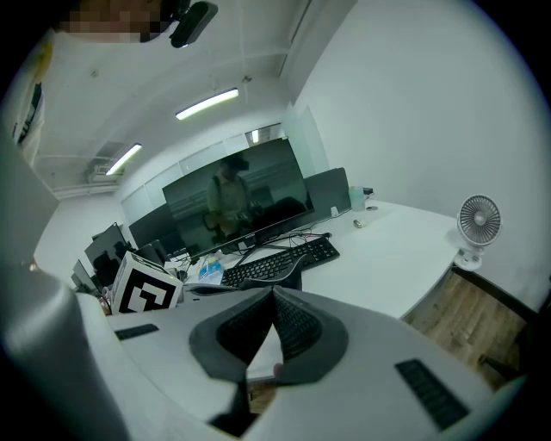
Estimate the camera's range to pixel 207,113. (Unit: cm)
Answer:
about 219.1 cm
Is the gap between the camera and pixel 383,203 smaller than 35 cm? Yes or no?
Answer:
no
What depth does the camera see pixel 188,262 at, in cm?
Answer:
about 73.4 cm
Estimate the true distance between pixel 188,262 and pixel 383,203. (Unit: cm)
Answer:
about 123.8 cm
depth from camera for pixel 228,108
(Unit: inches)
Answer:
about 88.3 in
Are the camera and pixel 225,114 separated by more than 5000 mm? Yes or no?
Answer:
no
